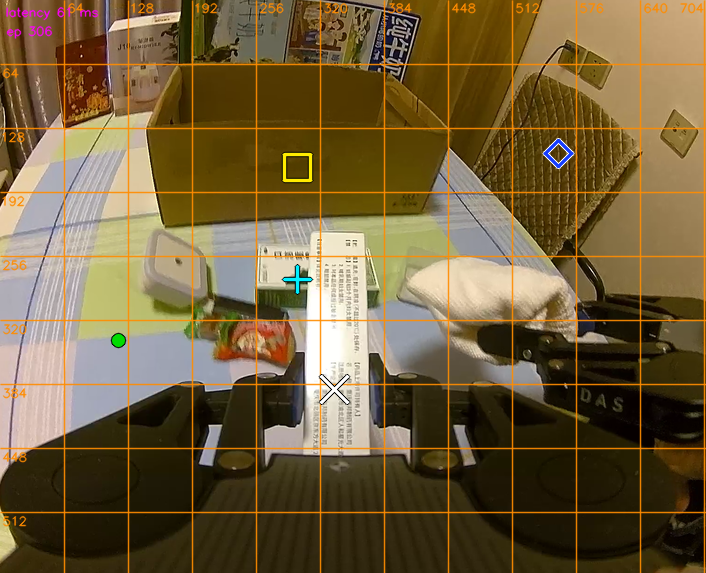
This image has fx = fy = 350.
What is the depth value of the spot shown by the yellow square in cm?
roughly 34.8 cm
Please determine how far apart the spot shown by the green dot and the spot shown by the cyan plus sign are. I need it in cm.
roughly 17.7 cm
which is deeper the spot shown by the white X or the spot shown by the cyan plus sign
the spot shown by the cyan plus sign
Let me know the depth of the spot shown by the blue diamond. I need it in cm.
roughly 77.9 cm
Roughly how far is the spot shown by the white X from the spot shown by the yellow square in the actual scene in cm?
roughly 27.7 cm
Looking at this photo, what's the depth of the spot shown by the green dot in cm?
roughly 25.8 cm
